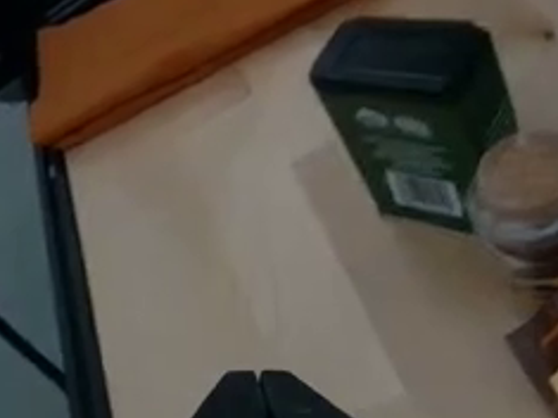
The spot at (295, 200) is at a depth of 14.2 inches.
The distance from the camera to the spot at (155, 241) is 15.1 inches.
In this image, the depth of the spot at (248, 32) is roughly 17.3 inches.
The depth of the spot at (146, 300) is 14.2 inches.
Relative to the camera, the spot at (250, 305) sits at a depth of 13.2 inches.
